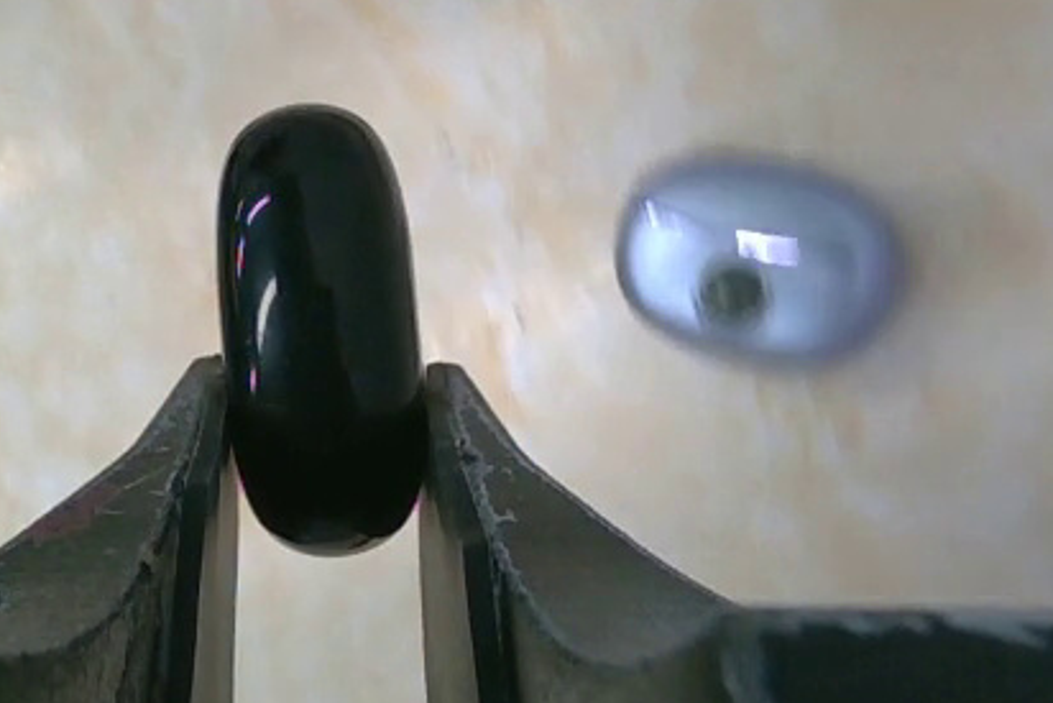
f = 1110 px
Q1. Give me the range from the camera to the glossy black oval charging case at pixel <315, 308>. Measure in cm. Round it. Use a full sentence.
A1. The distance from the camera to the glossy black oval charging case at pixel <315, 308> is 12cm.

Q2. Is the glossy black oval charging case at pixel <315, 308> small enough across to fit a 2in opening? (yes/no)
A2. Yes.

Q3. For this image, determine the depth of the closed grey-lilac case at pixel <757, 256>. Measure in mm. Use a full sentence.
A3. Looking through the camera, the closed grey-lilac case at pixel <757, 256> is about 248mm away.

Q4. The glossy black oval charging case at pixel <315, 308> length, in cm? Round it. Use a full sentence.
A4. The span of the glossy black oval charging case at pixel <315, 308> along its longest direction is 5cm.

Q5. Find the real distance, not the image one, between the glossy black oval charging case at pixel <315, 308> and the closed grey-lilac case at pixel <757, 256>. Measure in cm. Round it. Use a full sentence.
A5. The vector from the glossy black oval charging case at pixel <315, 308> to the closed grey-lilac case at pixel <757, 256> has a length of 16cm.

